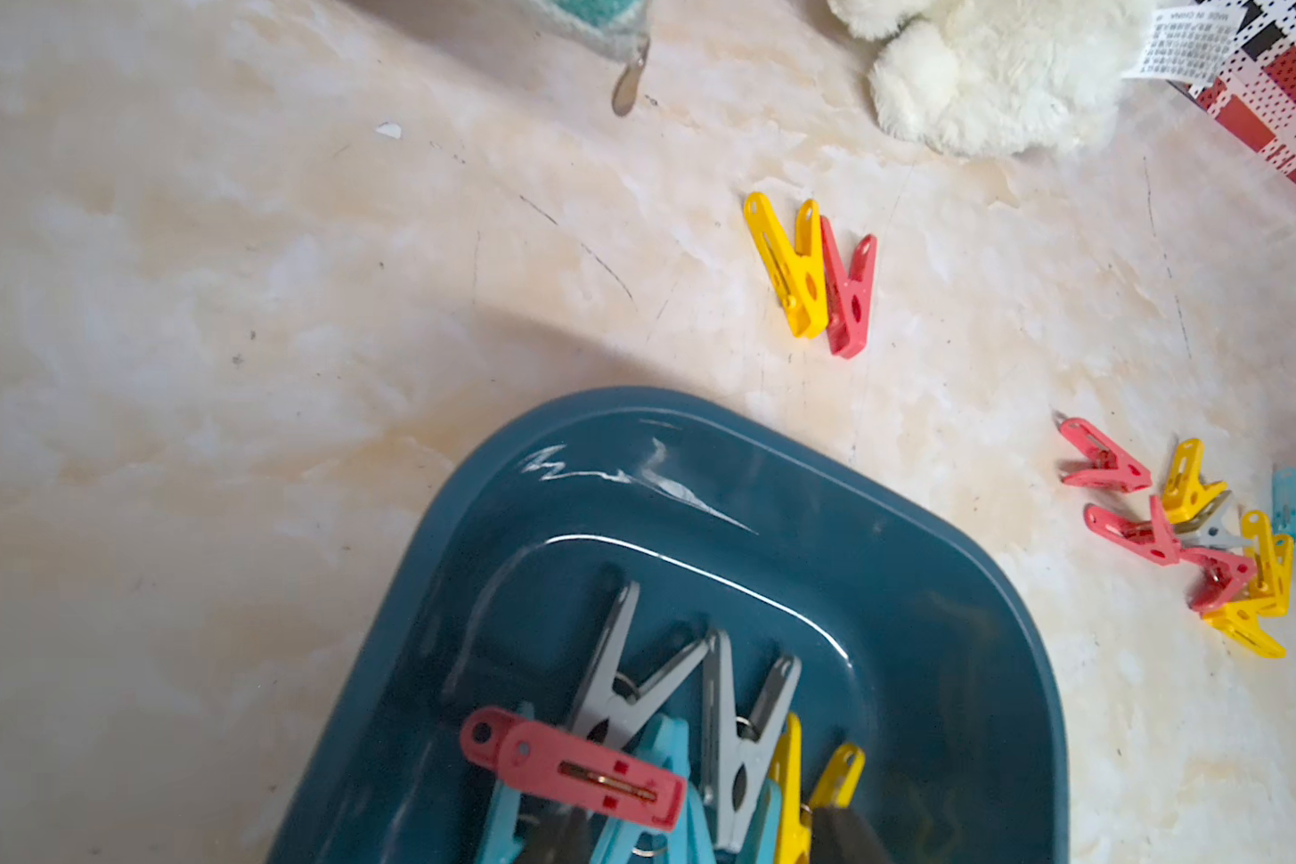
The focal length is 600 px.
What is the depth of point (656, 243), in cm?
21.8
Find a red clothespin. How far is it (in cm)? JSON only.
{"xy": [547, 762], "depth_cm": 12.7}
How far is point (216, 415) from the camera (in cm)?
14.8
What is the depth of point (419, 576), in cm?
9.9
